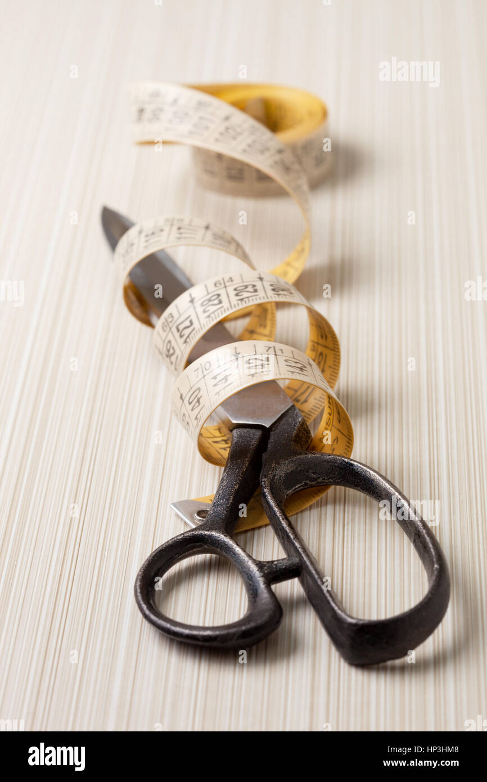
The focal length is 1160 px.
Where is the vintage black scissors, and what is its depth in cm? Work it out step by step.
Position in the image: (278, 481)
Edges: (102, 215), (368, 663)
Size in pixels = sqrt((368 - 102)**2 + (663 - 215)**2) = 521 px
Physical size ~ 17.4 cm
Depth = focal length * physical size / size in pixels = 1160 * 17.4 / 521 = 38.7 cm
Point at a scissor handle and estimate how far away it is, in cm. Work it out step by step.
Position in the image: (312, 581)
Edges: (276, 426), (413, 649)
Size in pixels = sqrt((413 - 276)**2 + (649 - 426)**2) = 262 px
Physical size ~ 8.4 cm
Depth = focal length * physical size / size in pixels = 1160 * 8.4 / 262 = 37.2 cm
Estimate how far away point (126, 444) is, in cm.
44.9
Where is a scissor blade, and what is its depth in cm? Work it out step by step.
Position in the image: (217, 336)
Edges: (102, 211), (270, 424)
Size in pixels = sqrt((270 - 102)**2 + (424 - 211)**2) = 271 px
Physical size ~ 11.3 cm
Depth = focal length * physical size / size in pixels = 1160 * 11.3 / 271 = 48.4 cm
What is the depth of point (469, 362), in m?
0.474
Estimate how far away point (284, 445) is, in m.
0.410
